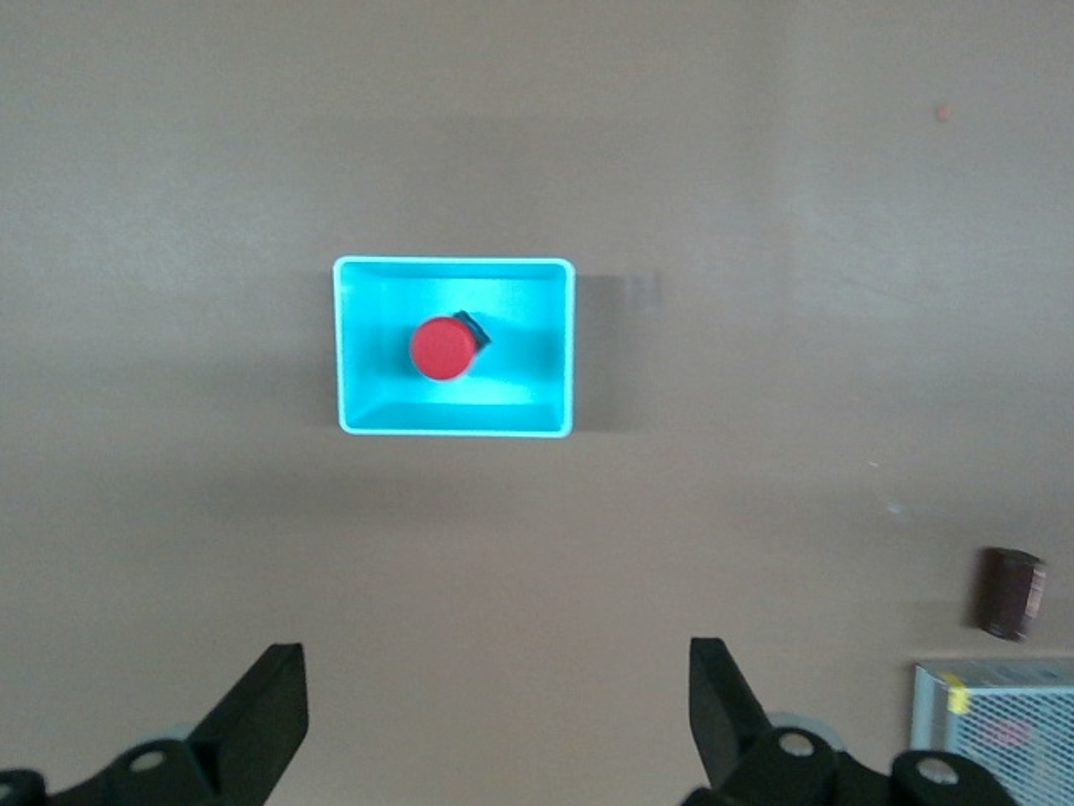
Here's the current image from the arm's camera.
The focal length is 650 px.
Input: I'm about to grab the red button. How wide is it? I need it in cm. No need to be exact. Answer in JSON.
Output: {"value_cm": 4}
